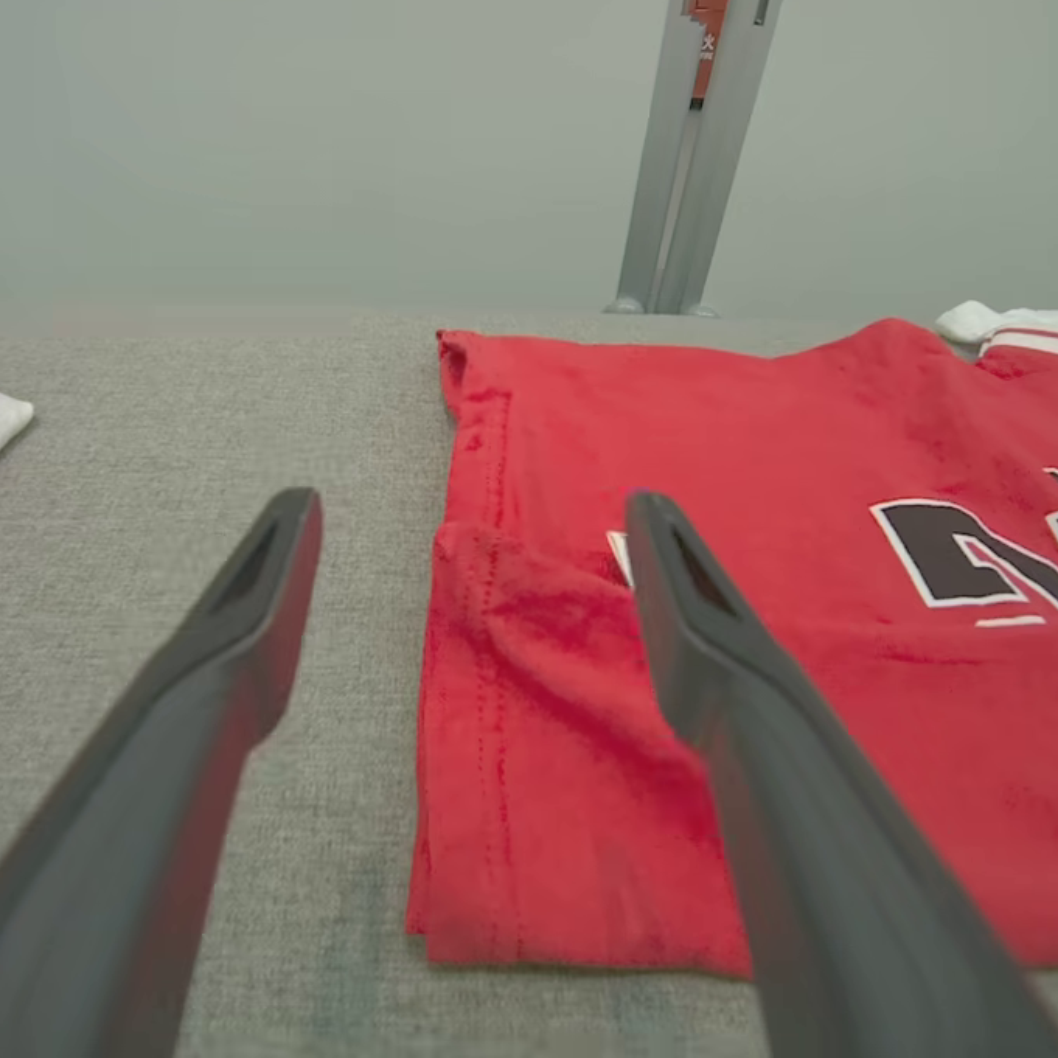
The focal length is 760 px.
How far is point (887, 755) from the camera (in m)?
0.172
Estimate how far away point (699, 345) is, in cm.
34.7
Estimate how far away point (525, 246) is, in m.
0.652
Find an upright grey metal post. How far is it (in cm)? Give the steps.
Pixel: (698, 128)
Endpoints: (650, 113), (744, 134)
Span in pixels = √((744 - 650)² + (134 - 113)²) = 96 px
True span ≈ 7.6 cm
Depth = focal length × true span / span in pixels = 760 × 7.6 / 96 = 60.2 cm
